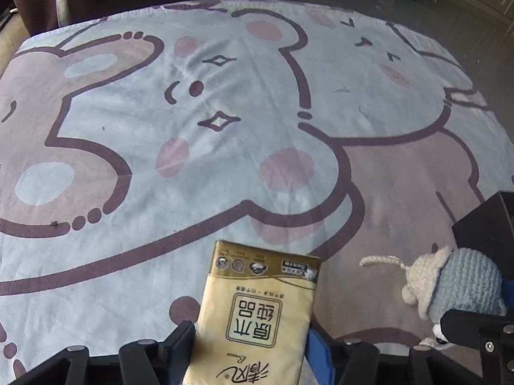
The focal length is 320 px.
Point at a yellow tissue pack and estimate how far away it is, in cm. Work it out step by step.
Pixel: (255, 309)
Edge pixels: (200, 312), (306, 333)
Size in the image = √((306 − 200)² + (333 − 312)²) = 108 px
Actual size ≈ 4.4 cm
Depth = focal length × actual size / size in the image = 320 × 4.4 / 108 = 13.0 cm
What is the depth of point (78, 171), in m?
0.233
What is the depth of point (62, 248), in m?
0.209
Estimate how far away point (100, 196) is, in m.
0.226
